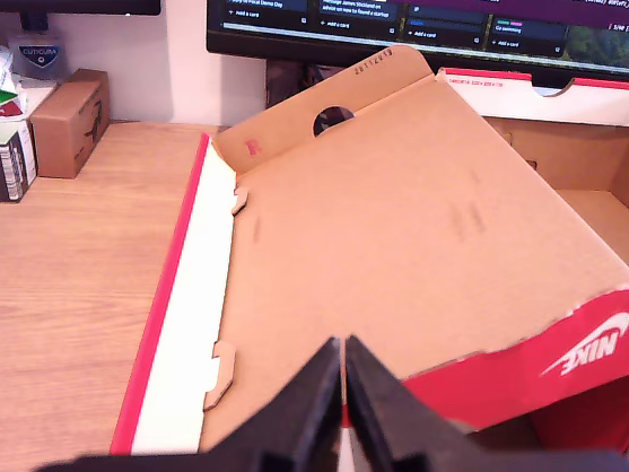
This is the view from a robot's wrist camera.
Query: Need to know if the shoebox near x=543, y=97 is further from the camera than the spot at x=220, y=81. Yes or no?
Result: No.
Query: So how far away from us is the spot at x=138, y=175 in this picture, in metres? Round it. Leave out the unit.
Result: 0.47
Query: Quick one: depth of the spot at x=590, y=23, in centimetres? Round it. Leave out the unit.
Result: 47
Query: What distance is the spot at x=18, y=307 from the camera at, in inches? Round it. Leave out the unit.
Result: 12
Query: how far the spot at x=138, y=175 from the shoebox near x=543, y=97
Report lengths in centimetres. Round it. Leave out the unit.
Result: 37
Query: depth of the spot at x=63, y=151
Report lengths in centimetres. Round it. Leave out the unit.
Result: 43
